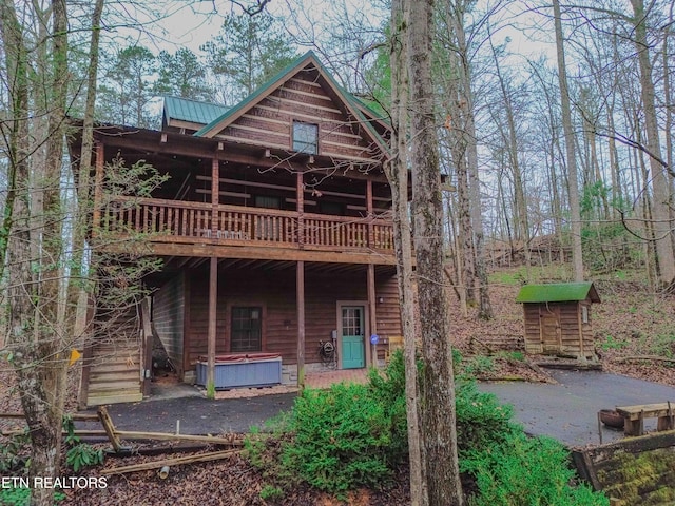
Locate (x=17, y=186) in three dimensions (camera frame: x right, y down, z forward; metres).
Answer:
(-2.92, -0.61, 3.82)

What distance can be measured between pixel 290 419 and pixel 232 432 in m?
0.97

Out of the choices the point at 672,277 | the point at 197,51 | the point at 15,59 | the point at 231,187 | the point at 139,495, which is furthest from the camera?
the point at 197,51

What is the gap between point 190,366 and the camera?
36.6 ft

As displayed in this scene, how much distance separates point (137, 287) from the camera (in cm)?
623

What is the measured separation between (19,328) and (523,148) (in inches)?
940

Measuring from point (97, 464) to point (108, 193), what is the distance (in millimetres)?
3515

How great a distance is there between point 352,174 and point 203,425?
7.69m

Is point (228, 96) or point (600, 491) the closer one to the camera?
point (600, 491)

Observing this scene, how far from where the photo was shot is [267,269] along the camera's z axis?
1236cm

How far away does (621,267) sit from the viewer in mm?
20812

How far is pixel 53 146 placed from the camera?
5.09m

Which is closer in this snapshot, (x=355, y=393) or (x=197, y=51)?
(x=355, y=393)

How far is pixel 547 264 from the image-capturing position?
82.0 ft

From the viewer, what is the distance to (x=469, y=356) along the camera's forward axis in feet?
40.5

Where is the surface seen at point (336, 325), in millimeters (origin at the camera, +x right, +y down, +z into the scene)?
(-17, 2337, 13523)

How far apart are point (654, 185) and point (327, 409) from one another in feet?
44.5

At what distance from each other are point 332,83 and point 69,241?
1054cm

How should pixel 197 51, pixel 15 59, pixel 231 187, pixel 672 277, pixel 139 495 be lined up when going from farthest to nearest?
pixel 197 51
pixel 672 277
pixel 231 187
pixel 139 495
pixel 15 59

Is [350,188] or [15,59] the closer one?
[15,59]

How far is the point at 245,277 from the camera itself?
1223 centimetres

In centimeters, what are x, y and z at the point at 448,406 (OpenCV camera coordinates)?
(123, 169, 462)

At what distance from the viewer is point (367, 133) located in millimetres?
13672
